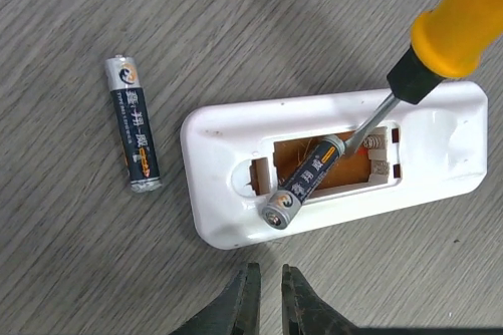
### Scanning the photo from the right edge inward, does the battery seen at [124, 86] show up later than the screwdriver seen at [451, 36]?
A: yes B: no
A

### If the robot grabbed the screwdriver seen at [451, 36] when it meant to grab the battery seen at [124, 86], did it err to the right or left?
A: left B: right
B

